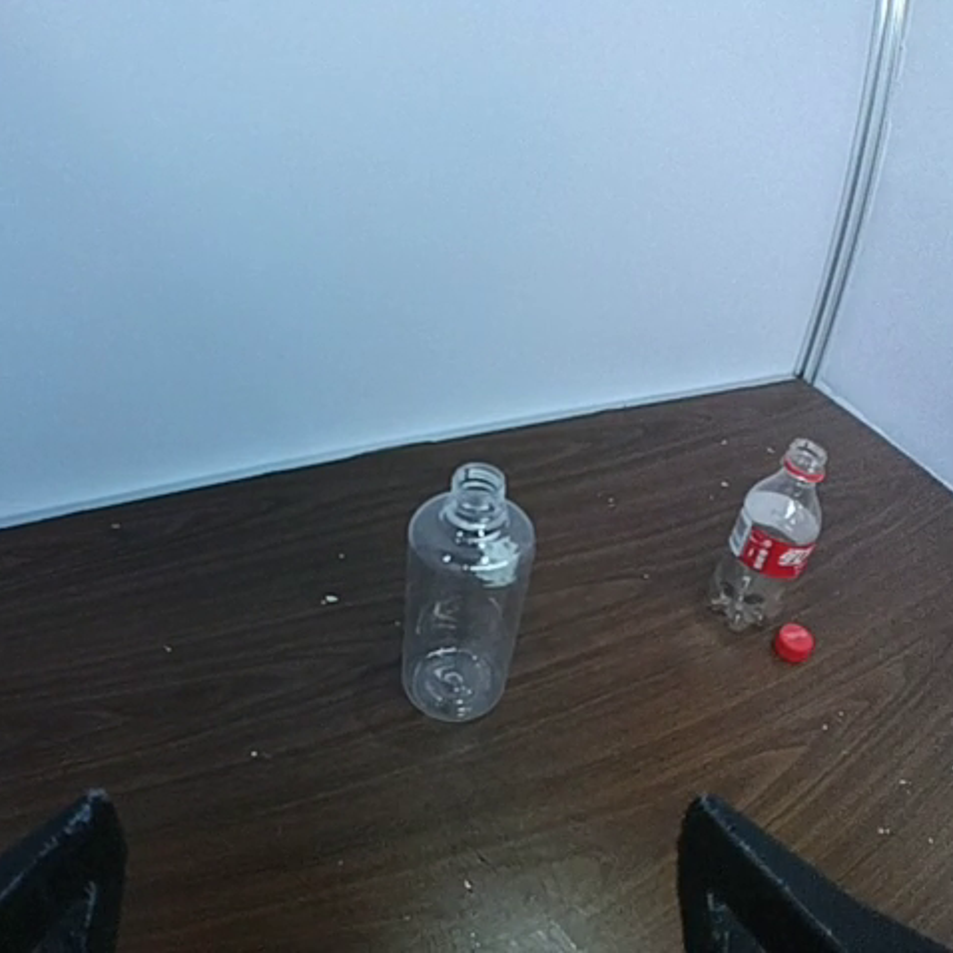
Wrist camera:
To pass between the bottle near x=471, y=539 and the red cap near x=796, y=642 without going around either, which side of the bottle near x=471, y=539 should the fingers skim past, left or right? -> Right
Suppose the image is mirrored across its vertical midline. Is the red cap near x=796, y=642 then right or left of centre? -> Left
